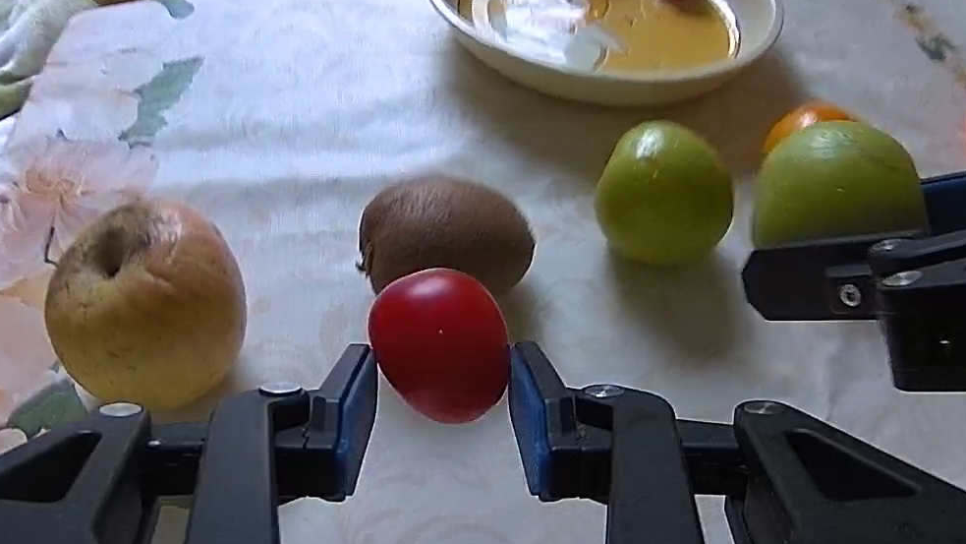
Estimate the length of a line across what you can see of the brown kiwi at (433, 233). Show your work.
Physical span ≈ 6.2 cm
Opposite edges: (358, 232), (533, 236)
Span in pixels = √((533 − 358)² + (236 − 232)²) = 175 px
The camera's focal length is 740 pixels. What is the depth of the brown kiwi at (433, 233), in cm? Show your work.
Depth = focal length × physical span / span in pixels = 740 × 6.2 / 175 = 26.2 cm
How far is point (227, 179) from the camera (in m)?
0.315
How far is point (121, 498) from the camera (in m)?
0.077
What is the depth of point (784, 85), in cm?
35.9
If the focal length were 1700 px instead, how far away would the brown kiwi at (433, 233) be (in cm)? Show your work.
Depth = focal length × physical span / span in pixels = 1700 × 6.2 / 175 = 60.2 cm
